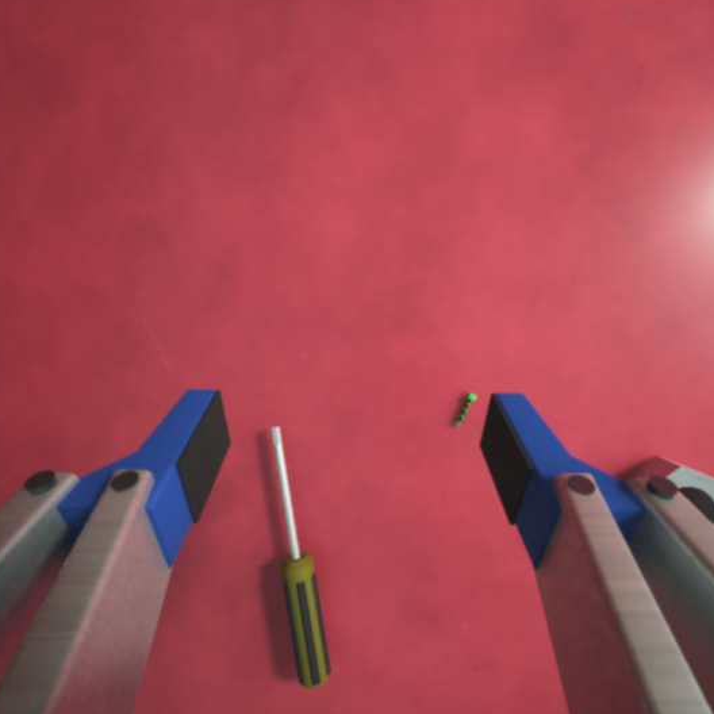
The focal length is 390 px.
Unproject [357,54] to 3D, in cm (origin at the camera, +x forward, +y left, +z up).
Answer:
(21.9, -0.1, 16.9)

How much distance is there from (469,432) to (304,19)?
0.824ft

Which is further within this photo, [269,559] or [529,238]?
[269,559]

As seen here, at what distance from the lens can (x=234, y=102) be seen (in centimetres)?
23.0

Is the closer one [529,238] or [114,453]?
[529,238]

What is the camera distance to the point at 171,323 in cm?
23.9

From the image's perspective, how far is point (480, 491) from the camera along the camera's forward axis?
215 mm

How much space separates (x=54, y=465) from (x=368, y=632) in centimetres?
22.3

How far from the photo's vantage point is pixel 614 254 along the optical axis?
7.97 inches

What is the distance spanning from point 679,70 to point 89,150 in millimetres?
333

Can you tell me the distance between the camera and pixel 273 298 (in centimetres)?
22.9

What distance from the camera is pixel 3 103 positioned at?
9.90 inches

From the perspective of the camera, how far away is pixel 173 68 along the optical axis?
235 millimetres

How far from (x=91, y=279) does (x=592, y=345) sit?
298 millimetres

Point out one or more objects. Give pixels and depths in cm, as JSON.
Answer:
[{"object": "bolt", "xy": [465, 407], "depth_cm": 21.2}, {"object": "screwdriver", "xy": [302, 594], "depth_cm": 21.1}]

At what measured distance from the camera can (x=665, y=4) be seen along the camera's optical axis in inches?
7.73

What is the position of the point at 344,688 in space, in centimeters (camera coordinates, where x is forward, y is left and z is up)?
(22.9, 0.7, -19.7)
